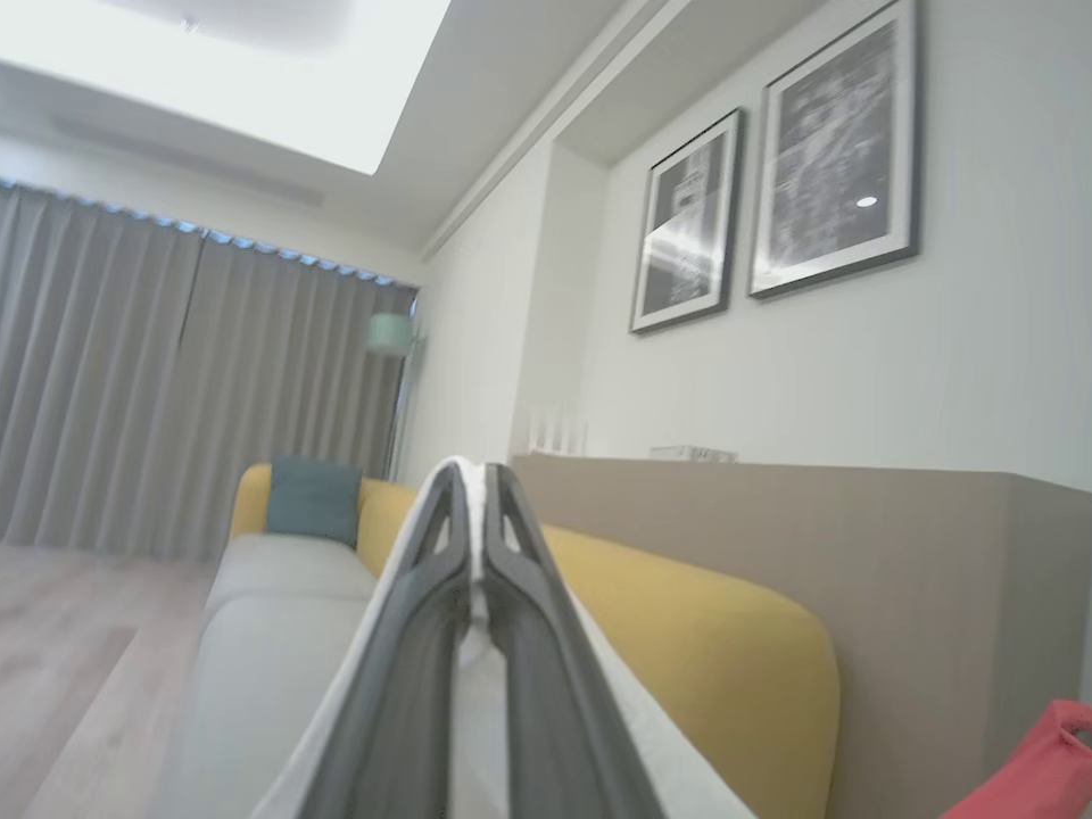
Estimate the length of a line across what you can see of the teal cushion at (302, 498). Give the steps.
True span ≈ 43.0 cm
Edges: (270, 494), (356, 507)
Apparent span = √((356 - 270)² + (507 - 494)²) = 87 px
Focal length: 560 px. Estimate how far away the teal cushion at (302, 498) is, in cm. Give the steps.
Distance = focal length × true span / apparent span = 560 × 43.0 / 87 = 276.8 cm
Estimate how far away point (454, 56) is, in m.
2.169
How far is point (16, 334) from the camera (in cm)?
312.9
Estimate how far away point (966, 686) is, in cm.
67.4
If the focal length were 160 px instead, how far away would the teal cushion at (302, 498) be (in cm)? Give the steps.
Distance = focal length × true span / apparent span = 160 × 43.0 / 87 = 79.1 cm
